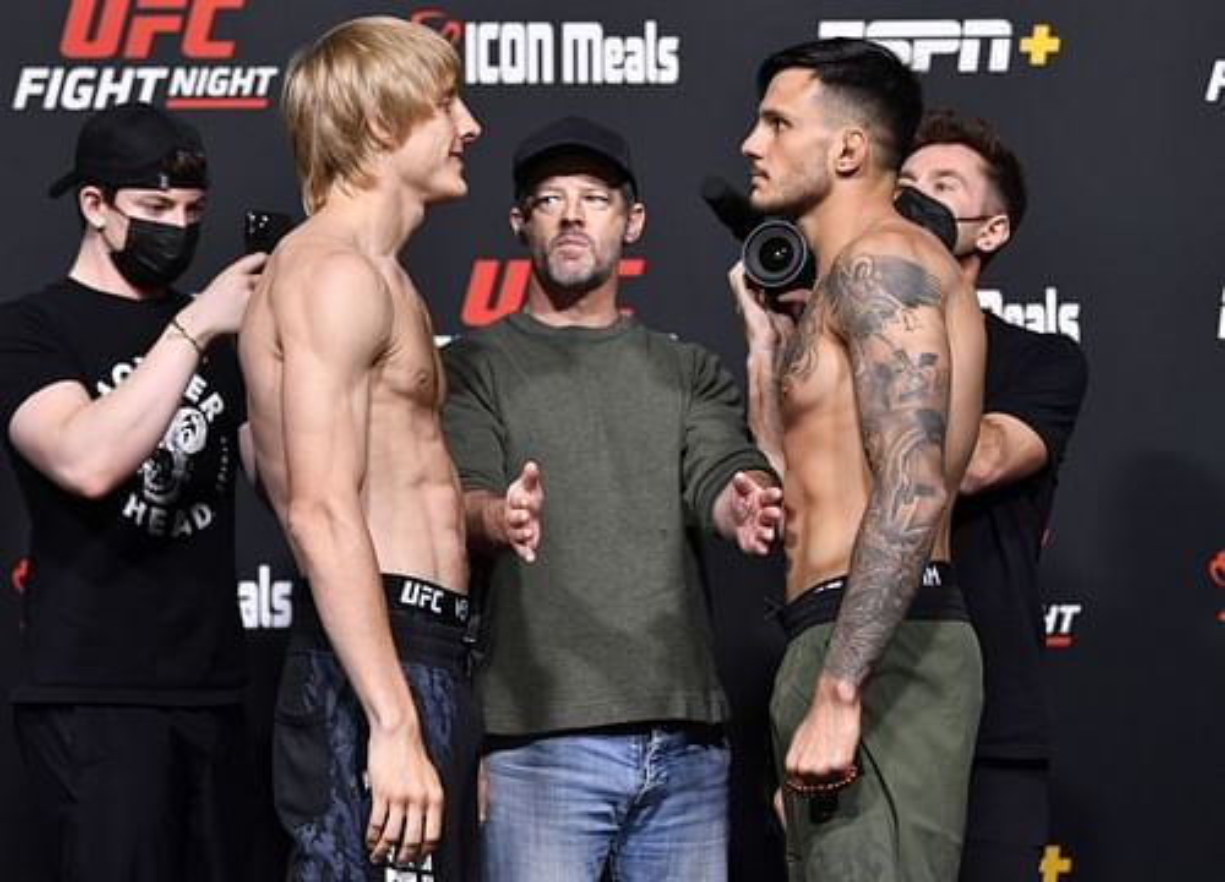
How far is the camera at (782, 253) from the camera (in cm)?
274.0
